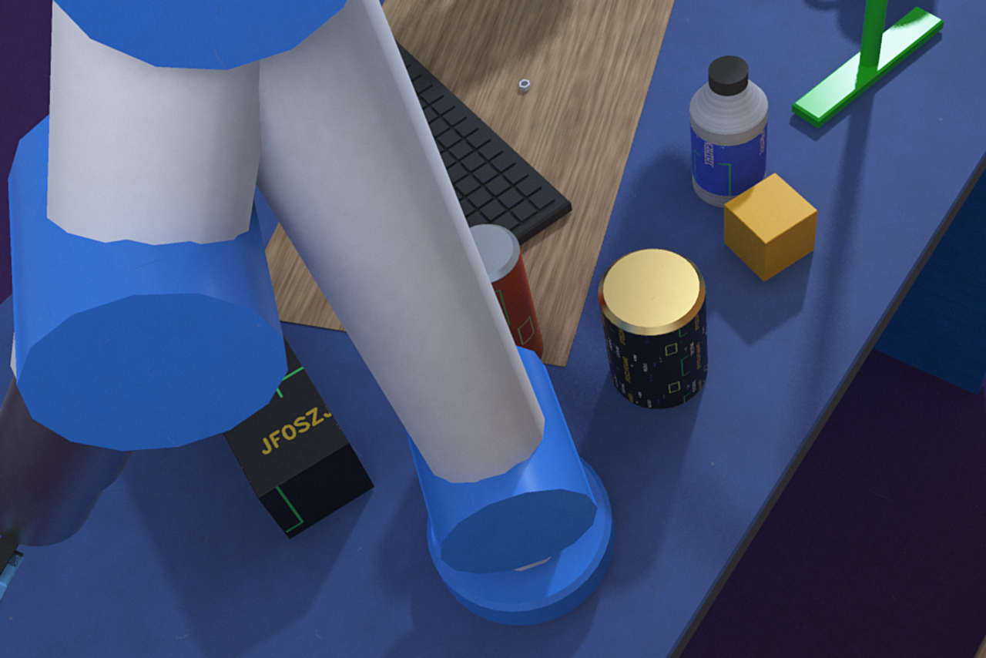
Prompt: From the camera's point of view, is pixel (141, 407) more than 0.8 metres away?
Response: No.

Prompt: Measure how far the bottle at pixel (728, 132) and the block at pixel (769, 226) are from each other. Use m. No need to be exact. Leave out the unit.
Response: 0.08

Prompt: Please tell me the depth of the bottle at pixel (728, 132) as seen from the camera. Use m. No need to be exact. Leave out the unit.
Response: 0.90

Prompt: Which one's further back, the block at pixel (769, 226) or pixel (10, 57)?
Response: pixel (10, 57)

